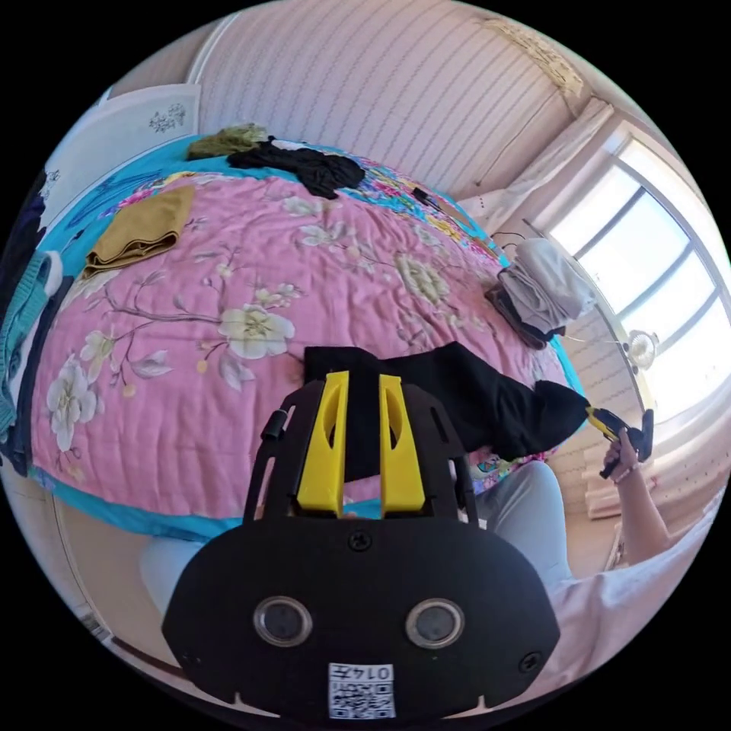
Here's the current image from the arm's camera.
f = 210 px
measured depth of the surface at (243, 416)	9.8 in
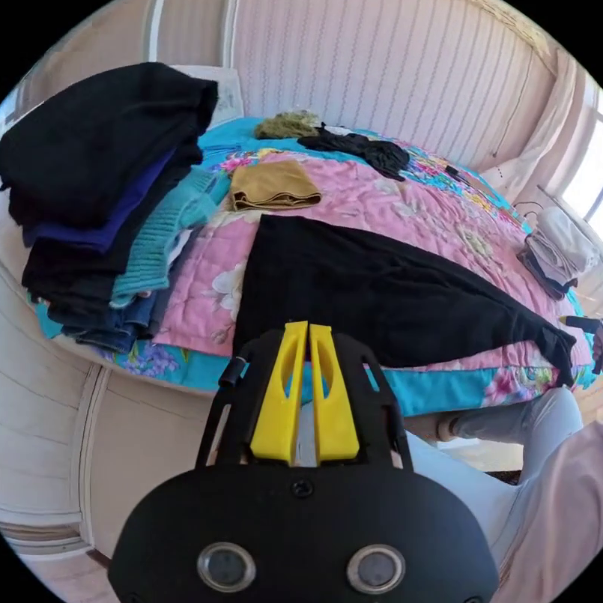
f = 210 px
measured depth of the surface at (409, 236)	22.6 in
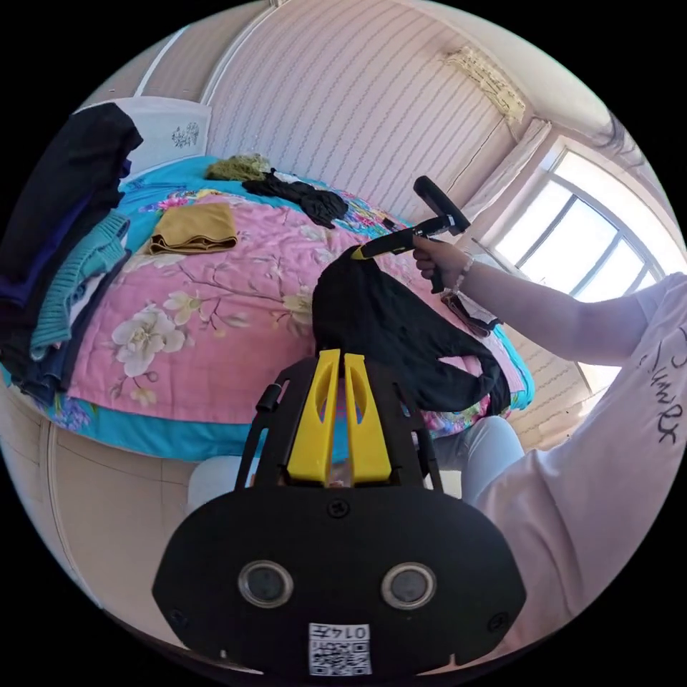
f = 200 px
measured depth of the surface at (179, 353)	11.0 in
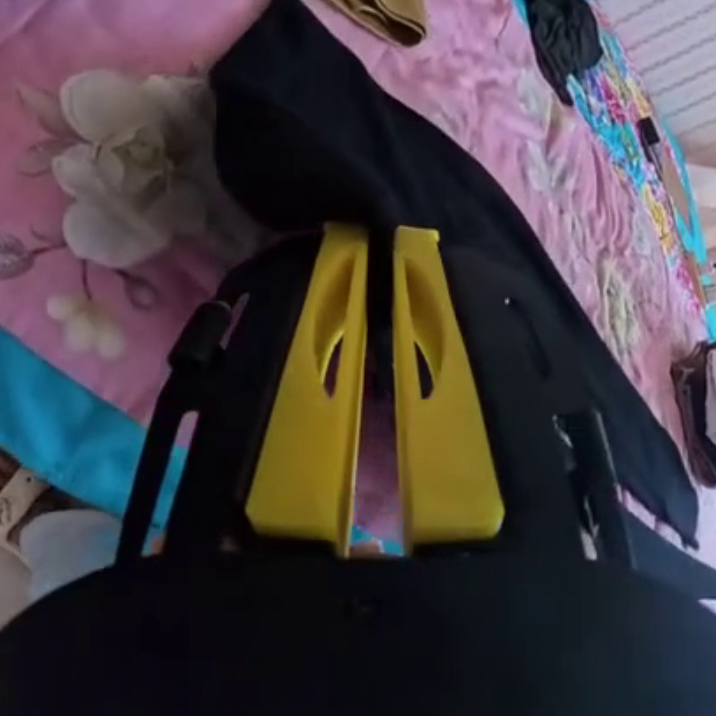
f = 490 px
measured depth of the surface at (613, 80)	53.9 in
